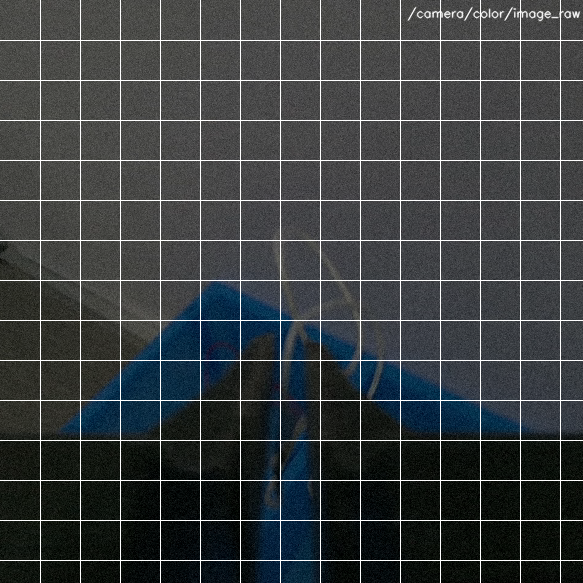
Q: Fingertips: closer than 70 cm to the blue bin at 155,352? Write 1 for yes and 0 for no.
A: 1
